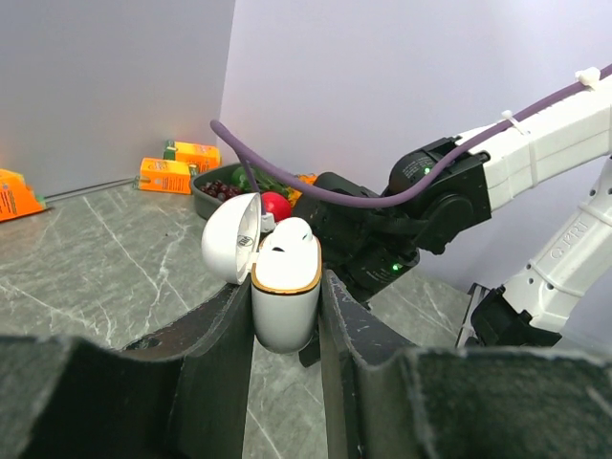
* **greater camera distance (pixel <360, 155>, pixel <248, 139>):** pixel <248, 139>
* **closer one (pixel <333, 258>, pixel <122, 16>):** pixel <333, 258>
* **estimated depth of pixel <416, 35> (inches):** 26.9
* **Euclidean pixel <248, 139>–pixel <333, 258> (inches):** 27.3
